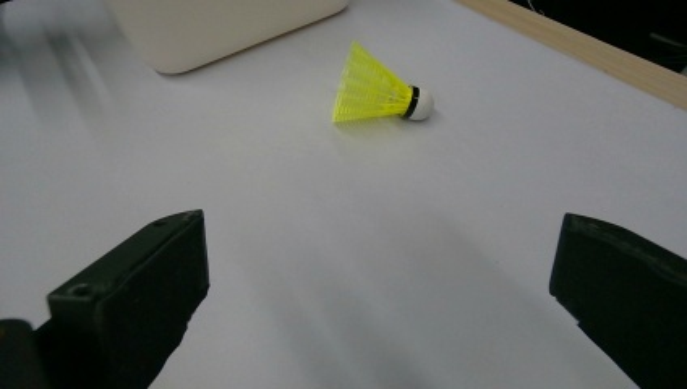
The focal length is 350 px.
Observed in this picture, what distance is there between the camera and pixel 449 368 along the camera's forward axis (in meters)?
0.183

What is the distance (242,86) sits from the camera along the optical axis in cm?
33.3

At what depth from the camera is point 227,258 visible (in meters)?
0.226

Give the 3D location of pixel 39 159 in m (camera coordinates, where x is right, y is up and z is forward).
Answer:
(-0.245, 0.029, 0.283)

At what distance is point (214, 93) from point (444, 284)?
10.32 inches

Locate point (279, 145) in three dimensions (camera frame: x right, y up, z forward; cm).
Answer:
(-5.1, 4.1, 28.5)

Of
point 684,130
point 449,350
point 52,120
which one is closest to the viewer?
point 449,350

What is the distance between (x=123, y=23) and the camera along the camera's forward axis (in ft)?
0.974

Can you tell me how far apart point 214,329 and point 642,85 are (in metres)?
0.424

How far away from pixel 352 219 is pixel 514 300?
0.110 m

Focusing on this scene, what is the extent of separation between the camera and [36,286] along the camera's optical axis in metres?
0.219

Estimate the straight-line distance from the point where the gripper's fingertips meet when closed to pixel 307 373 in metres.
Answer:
0.115

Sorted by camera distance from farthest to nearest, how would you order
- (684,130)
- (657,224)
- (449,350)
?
(684,130) > (657,224) > (449,350)

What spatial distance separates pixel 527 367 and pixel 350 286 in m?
0.103

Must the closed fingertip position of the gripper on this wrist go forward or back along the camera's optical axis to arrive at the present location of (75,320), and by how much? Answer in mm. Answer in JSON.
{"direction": "back", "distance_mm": 62}

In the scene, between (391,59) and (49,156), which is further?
(391,59)

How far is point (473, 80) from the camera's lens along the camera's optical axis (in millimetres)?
332

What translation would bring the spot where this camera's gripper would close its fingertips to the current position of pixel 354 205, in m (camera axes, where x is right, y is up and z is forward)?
(-0.001, 0.002, 0.135)

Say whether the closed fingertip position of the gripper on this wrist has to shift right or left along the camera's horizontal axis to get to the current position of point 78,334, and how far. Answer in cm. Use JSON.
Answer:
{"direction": "left", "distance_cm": 4.7}

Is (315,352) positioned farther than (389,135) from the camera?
No

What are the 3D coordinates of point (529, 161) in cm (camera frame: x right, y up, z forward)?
(14.3, 2.6, 26.7)

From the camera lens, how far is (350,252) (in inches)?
8.89

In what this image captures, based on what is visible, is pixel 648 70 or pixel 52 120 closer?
pixel 52 120

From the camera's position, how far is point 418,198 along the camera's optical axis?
249 millimetres

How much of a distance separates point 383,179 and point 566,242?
0.602 ft

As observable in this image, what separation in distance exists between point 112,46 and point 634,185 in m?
0.501

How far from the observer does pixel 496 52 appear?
0.360 m
